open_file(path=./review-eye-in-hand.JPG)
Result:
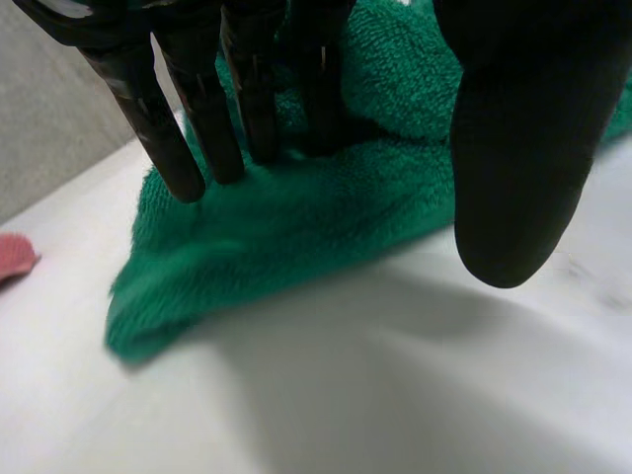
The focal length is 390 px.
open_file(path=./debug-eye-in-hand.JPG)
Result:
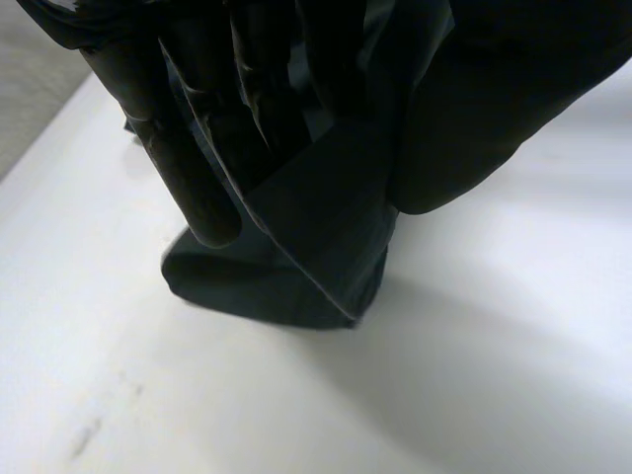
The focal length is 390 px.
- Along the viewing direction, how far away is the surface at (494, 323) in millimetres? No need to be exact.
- ~210 mm
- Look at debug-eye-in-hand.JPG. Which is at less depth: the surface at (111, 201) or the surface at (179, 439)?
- The surface at (179, 439)
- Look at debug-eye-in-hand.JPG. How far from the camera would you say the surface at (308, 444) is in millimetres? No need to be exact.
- ~213 mm
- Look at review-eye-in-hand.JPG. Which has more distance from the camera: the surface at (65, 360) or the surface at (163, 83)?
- The surface at (163, 83)
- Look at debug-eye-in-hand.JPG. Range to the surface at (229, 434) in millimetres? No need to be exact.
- ~228 mm
